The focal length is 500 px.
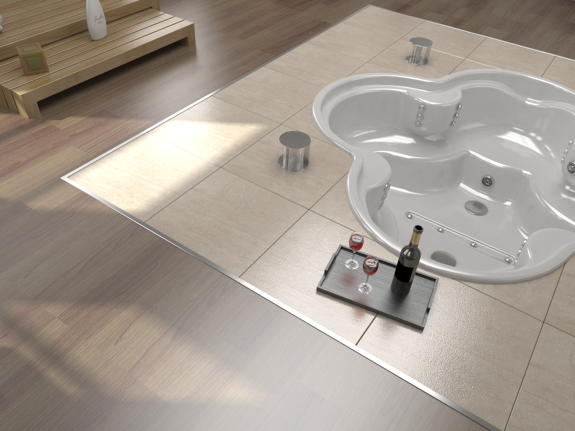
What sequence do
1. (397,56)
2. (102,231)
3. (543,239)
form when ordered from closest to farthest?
(102,231)
(543,239)
(397,56)

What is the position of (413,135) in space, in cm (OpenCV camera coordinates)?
(83, -53, 330)

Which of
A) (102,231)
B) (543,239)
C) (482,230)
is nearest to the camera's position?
(102,231)

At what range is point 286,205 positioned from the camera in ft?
7.18

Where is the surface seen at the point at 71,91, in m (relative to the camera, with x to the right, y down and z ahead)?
(-1.23, -0.71, 2.84)

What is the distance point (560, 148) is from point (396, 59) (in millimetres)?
1203

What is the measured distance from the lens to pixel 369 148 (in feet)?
10.7

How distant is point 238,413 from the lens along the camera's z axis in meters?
1.47

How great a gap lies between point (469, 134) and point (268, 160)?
1.70m

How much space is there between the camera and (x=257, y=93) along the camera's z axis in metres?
2.93

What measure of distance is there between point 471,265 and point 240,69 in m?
1.84

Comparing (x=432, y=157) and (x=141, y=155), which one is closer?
(x=141, y=155)

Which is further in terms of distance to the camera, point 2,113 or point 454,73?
point 454,73

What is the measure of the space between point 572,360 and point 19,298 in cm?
190

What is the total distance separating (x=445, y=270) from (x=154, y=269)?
1.11 meters

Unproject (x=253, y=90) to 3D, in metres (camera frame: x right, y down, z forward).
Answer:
(-0.20, -0.74, 2.95)

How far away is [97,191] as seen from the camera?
2.20m

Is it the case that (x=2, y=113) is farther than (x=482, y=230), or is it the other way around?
(x=482, y=230)

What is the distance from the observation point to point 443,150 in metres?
3.29

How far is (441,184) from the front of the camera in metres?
3.34

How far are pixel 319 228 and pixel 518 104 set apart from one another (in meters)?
2.03

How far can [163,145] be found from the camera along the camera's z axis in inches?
98.0

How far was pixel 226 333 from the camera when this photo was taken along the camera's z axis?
1.68 metres
